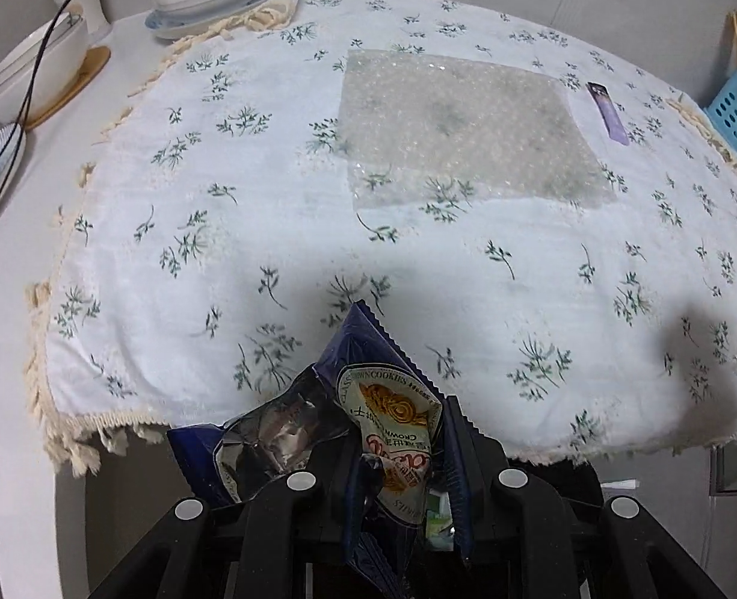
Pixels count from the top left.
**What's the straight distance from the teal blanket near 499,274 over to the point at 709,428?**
not visible

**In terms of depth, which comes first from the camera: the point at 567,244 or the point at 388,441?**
the point at 388,441

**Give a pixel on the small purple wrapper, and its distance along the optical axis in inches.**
606,108, 12.3 inches

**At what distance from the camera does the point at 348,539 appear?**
2.4 inches

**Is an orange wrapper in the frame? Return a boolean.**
false

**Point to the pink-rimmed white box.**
not in view

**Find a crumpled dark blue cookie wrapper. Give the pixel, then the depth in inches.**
383,403, 4.2 inches

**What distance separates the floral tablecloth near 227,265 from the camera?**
8.6 inches

